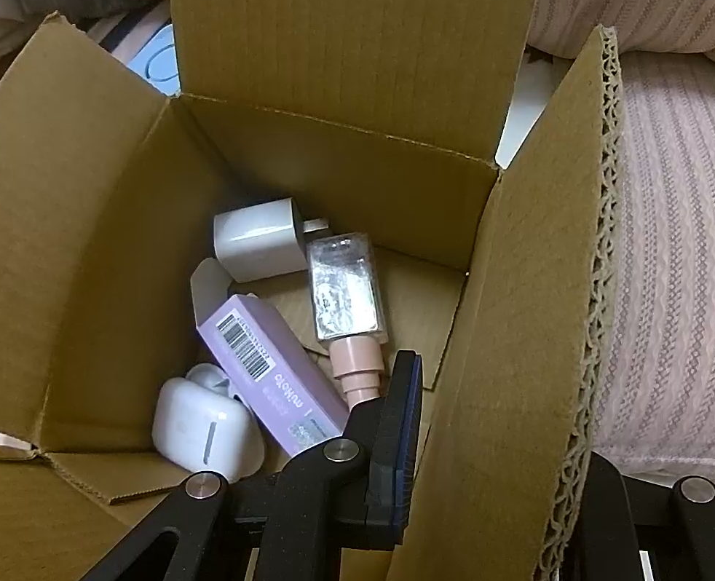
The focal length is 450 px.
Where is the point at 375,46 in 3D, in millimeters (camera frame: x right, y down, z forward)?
(3, -76, 127)

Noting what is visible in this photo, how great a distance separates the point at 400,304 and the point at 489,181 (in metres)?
0.10

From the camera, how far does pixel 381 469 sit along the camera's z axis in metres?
0.08

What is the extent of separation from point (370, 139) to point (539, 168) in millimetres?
73

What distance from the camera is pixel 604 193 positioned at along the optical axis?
2.40 inches

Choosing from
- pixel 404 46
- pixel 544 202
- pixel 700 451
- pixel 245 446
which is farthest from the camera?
pixel 245 446

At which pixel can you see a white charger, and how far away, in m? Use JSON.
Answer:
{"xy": [259, 241], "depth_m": 0.217}

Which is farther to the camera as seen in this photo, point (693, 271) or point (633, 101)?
point (633, 101)

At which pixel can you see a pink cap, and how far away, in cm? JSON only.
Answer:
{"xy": [356, 358], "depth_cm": 21.3}

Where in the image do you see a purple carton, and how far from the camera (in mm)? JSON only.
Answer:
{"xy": [270, 376], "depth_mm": 197}

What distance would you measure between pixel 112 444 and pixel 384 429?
149 mm

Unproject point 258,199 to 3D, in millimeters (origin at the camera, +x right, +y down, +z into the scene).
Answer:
(-55, -49, 240)

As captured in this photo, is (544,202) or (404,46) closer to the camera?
(544,202)

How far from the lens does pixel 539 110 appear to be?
0.28 metres

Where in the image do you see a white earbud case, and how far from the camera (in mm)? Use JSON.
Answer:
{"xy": [201, 430], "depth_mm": 197}

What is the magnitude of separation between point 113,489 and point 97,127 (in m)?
0.14

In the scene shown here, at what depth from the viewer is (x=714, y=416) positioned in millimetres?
136

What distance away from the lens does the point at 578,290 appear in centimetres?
6.2

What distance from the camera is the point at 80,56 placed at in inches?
5.37

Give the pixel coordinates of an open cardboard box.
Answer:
(44, 230)

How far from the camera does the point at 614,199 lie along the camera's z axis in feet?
0.20

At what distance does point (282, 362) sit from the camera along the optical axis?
0.20m
